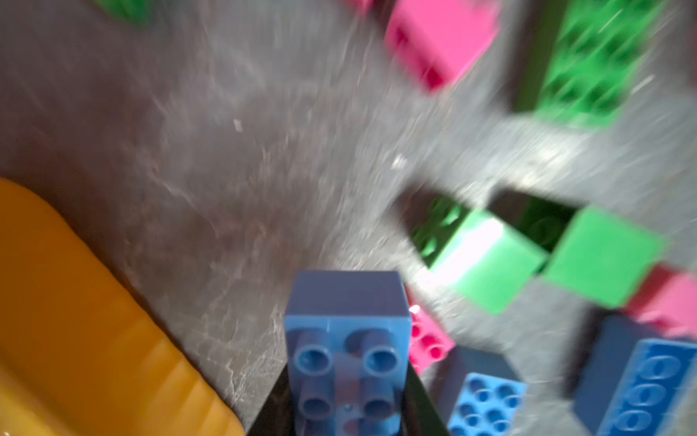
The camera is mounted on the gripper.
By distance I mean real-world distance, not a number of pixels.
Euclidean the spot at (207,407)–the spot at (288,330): 12.9 cm
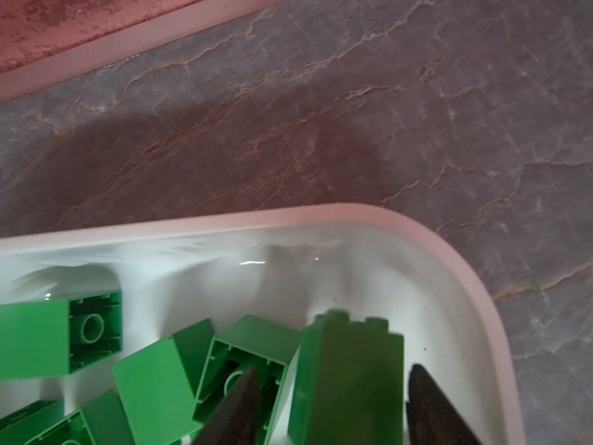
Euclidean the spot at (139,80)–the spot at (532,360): 26.2 cm
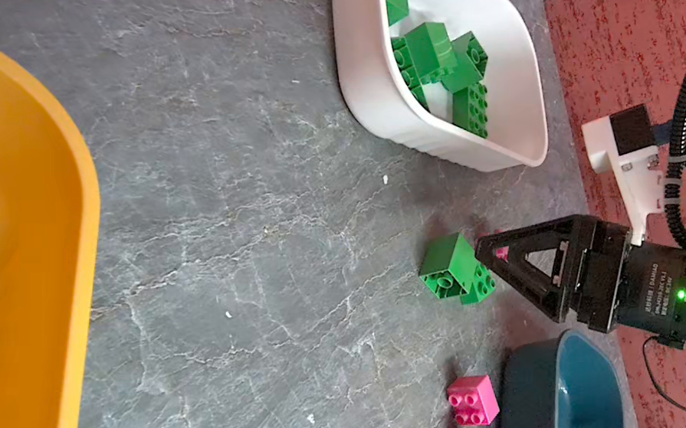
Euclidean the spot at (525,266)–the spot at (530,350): 16.2 cm
